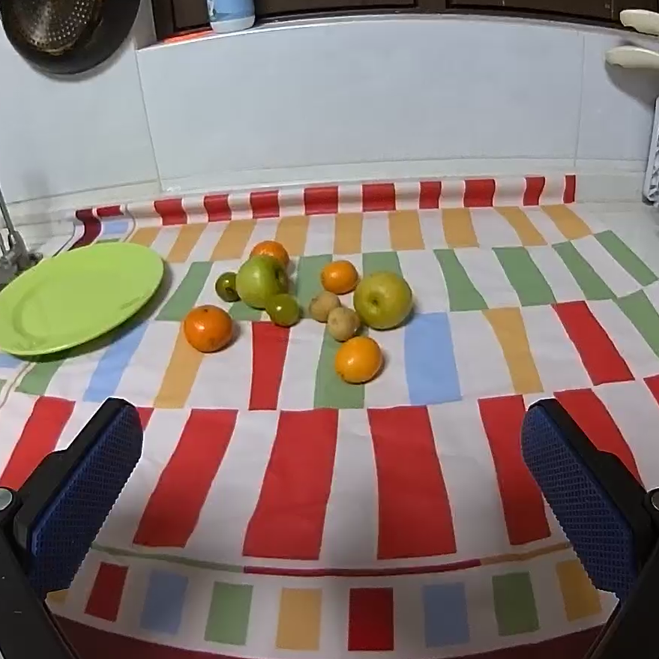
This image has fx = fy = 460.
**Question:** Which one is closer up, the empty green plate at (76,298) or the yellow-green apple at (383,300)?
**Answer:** the yellow-green apple

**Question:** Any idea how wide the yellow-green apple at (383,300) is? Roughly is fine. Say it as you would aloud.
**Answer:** five centimetres

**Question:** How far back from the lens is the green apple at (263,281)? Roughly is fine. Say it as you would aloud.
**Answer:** forty-one centimetres

